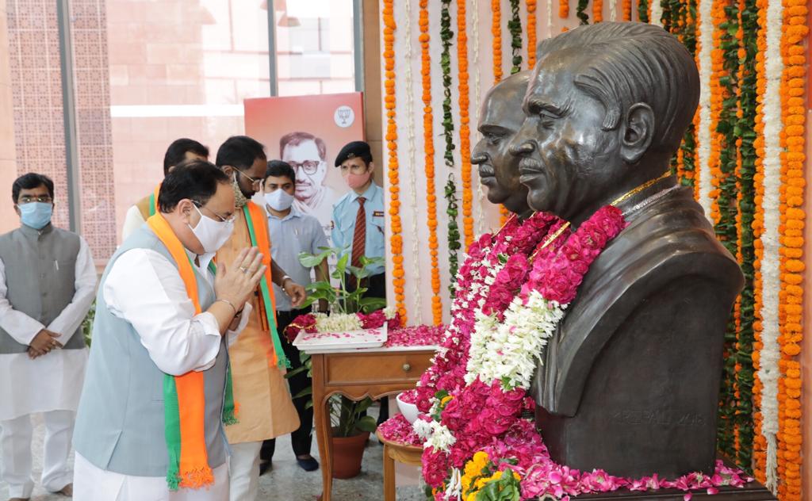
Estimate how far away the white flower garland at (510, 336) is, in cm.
152.1
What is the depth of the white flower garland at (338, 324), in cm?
390.0
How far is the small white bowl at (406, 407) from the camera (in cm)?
286.9
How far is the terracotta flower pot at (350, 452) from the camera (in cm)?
448.0
